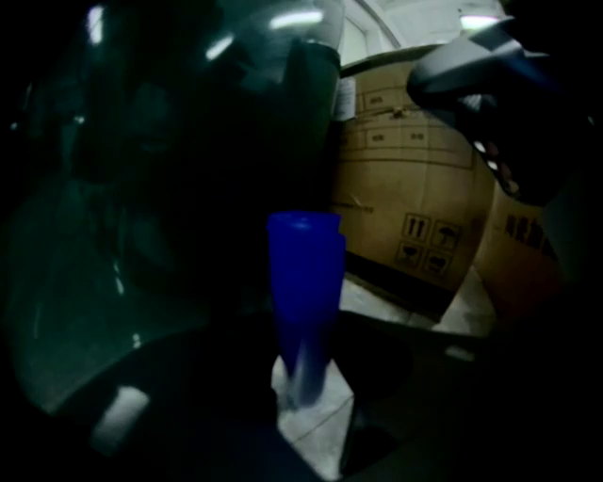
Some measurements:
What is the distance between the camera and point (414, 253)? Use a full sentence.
The camera sees point (414, 253) at a depth of 8.1 inches.

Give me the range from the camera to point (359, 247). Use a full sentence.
Point (359, 247) sits 11.1 inches from the camera.

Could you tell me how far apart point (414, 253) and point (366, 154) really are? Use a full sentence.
The distance from point (414, 253) to point (366, 154) is 7.7 inches.

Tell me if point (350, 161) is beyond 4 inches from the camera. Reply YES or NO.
YES

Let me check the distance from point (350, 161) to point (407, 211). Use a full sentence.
As the crow flies, point (350, 161) to point (407, 211) is 5.5 inches.

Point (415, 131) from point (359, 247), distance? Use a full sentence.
Point (359, 247) lies at a distance from point (415, 131) of about 9.2 inches.

